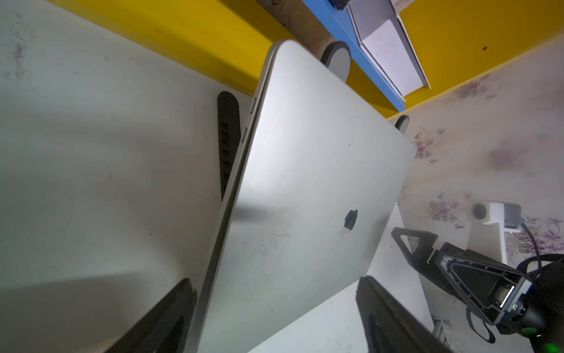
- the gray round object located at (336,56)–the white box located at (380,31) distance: 152 millimetres
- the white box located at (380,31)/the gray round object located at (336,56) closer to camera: The gray round object
